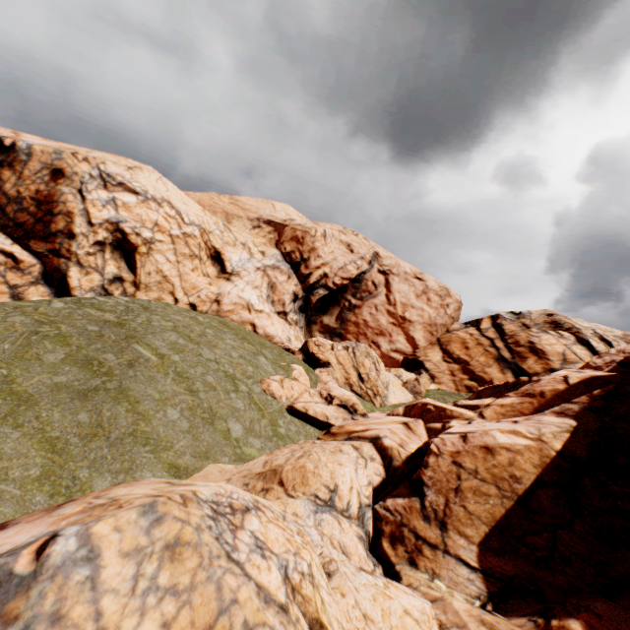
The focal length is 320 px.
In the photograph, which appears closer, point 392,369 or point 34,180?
point 34,180

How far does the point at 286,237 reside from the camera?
39.8 m

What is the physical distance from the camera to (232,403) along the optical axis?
17297 mm

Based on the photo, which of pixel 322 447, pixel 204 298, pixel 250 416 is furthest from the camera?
pixel 204 298

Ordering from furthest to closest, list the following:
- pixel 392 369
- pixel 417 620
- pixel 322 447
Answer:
pixel 392 369 > pixel 322 447 > pixel 417 620

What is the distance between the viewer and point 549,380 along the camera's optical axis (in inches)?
714

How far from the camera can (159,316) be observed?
74.3 feet

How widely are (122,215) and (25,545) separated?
1043 inches

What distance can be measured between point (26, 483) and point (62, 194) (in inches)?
828

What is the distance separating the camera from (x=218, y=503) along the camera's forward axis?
16.4 feet

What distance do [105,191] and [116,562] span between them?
2784 cm

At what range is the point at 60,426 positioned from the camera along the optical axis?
1201 cm

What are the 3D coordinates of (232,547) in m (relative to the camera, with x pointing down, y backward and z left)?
(3.15, -4.26, 1.11)

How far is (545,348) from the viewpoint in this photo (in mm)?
35375

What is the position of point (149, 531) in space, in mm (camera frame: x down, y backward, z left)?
(2657, -3873, 2039)

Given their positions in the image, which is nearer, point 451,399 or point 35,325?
point 35,325

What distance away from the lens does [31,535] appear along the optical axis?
3.65 metres

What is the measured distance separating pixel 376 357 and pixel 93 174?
93.7ft

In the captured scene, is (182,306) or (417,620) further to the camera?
(182,306)

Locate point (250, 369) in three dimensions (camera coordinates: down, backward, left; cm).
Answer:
(372, -2147, 439)

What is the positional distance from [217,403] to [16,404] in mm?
7898

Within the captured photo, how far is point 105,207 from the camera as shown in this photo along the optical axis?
23.9 meters

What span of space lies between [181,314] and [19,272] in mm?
10253
